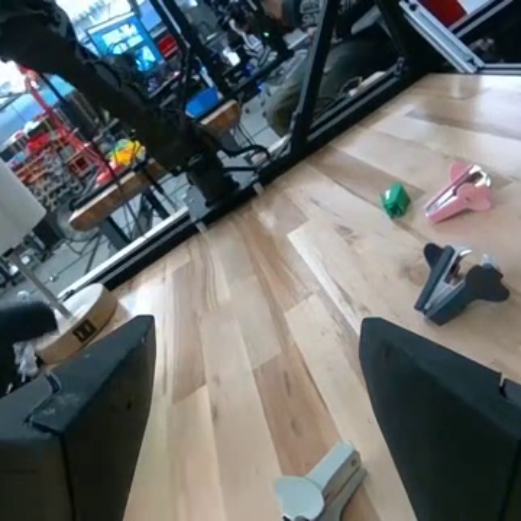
Please find the distance between the pink staple remover and the gripper's fingertips. Give it in centimetres.
Around 33.9 cm.
